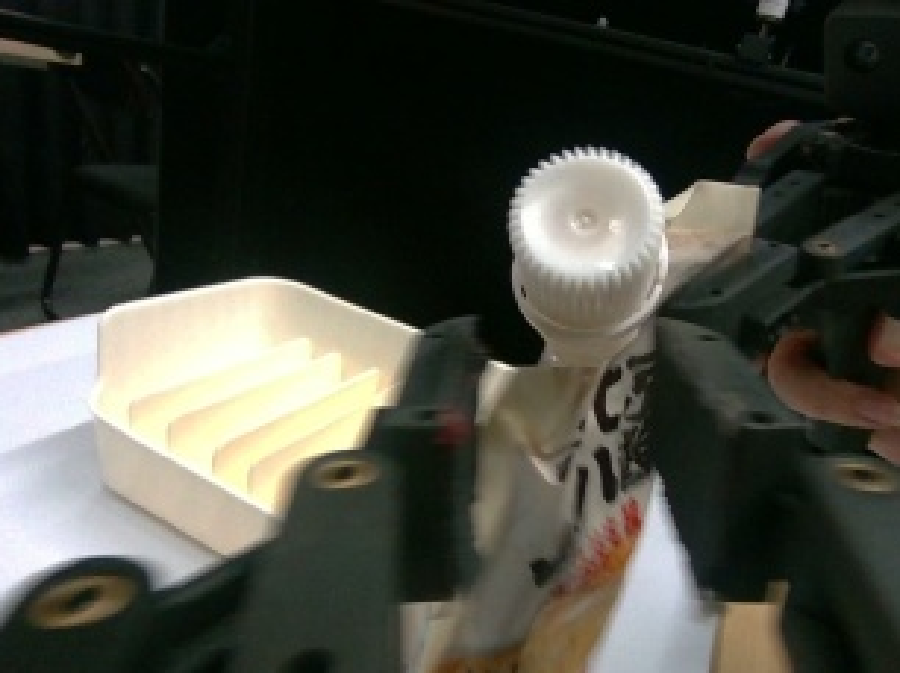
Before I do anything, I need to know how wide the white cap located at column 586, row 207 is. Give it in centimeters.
2.8 cm
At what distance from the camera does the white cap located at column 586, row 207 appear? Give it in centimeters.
12.1 cm
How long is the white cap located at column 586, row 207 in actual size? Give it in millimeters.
41 mm
